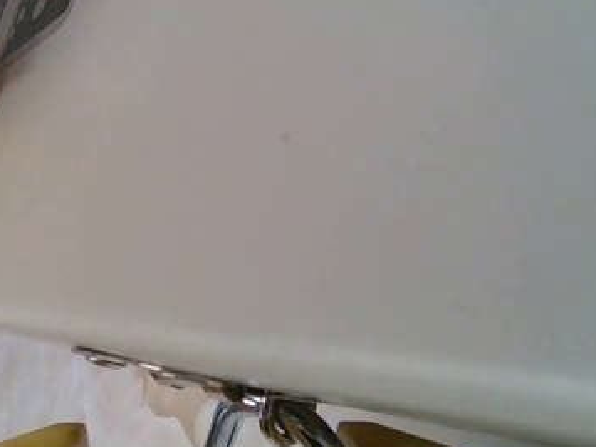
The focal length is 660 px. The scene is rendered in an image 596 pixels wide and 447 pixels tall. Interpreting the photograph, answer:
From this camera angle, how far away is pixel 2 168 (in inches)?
3.89

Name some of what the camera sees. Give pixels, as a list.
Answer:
- small metal hasp [234,400]

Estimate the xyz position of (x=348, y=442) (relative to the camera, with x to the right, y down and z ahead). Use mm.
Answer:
(6, 28, 87)

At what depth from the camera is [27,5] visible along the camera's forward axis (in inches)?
4.88

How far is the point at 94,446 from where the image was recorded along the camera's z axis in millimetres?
209

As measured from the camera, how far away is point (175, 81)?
0.200 feet

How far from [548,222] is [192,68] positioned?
0.04 m

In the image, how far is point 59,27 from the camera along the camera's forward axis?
0.10 meters

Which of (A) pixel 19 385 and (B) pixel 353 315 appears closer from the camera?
(B) pixel 353 315

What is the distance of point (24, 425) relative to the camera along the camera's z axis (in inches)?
9.82

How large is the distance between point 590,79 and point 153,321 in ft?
0.12

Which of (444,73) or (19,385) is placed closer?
(444,73)

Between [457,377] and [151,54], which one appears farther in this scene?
[151,54]

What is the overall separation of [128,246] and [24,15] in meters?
0.09

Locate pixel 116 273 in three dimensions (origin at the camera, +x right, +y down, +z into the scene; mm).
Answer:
(-17, 5, 60)

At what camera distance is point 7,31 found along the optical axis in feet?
0.43

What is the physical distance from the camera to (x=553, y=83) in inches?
1.30

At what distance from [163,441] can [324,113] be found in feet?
0.53
